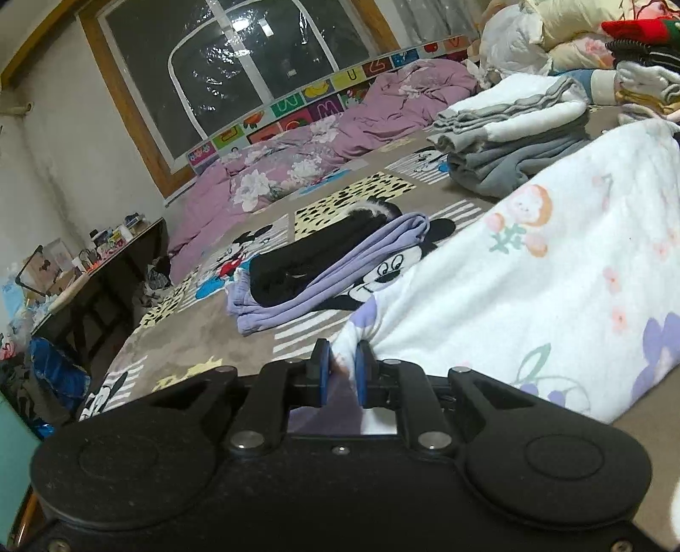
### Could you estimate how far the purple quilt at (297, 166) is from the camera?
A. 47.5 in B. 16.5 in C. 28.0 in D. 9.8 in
A

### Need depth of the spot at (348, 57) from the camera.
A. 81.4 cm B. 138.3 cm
B

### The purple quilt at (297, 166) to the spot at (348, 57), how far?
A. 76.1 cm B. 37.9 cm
A

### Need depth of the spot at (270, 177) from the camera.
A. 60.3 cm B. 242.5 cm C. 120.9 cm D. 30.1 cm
C

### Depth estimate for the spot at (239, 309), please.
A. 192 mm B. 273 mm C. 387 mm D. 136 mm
C

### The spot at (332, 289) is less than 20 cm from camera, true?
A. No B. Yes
A

